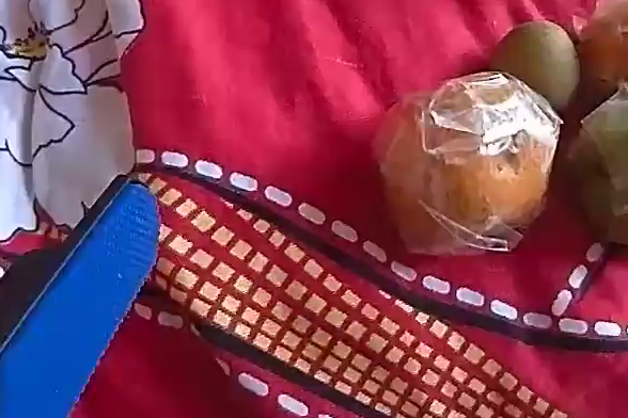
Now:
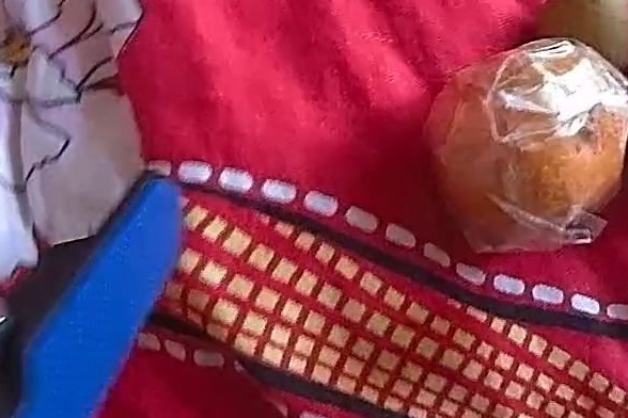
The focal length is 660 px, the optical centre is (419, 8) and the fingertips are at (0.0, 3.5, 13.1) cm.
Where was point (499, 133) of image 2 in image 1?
[428, 146]
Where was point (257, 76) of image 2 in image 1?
[238, 86]
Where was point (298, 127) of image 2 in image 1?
[267, 132]
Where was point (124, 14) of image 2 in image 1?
[130, 23]
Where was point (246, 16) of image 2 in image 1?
[234, 35]
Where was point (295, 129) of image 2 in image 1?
[264, 133]
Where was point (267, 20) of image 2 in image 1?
[252, 41]
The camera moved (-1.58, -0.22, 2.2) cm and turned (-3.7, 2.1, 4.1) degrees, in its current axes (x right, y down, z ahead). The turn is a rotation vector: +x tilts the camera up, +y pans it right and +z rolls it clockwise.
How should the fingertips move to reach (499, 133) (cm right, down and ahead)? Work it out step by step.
Same point in image 1: (428, 146)
Lens distortion: small
Corrected for the turn = (428, 146) rotated by (3.7, -2.1, -4.1) degrees = (412, 102)
Shift in x = 412 - 499 = -87 px
Pixels from centre = 412 - 419 = -7 px
Depth = (focal length · move right - pixels from centre · move ahead) / shift = (660 · (-1.58) - (-7) · 2.2) / (-87) = (-1042.8 - (-15.4)) / (-87) = -1027.4 / (-87) = 11.8 cm
Right of the camera = (x - centre x) · depth / focal length = (499 - 419) · 11.8 / 660 = 1.4 cm
Down from the camera = (y - centre y) · depth / focal length = (133 - 8) · 11.8 / 660 = 2.2 cm
From the fingertips = (right, down, depth) - fingertips = (1.4, 2.2, 11.8) - (0.0, 3.5, 13.1) = (1.4, -1.3, -1.3) cm
If I closed now, would that point be between the fingertips? maybe
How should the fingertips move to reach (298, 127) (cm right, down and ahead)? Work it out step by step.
Same point in image 1: (267, 132)
Lens distortion: small
Corrected for the turn = (267, 132) rotated by (3.7, -2.1, -4.1) degrees = (251, 101)
Shift in x = 251 - 298 = -47 px
Pixels from centre = 251 - 419 = -168 px
Depth = (focal length · move right - pixels from centre · move ahead) / shift = (660 · (-1.58) - (-168) · 2.2) / (-47) = (-1042.8 - (-369.6)) / (-47) = -673.2 / (-47) = 14.3 cm
Right of the camera = (x - centre x) · depth / focal length = (298 - 419) · 14.3 / 660 = -2.6 cm
Down from the camera = (y - centre y) · depth / focal length = (127 - 8) · 14.3 / 660 = 2.6 cm
From the fingertips = (right, down, depth) - fingertips = (-2.6, 2.6, 14.3) - (0.0, 3.5, 13.1) = (-2.6, -0.9, 1.2) cm
If I closed now, would that point be between the fingertips? maybe
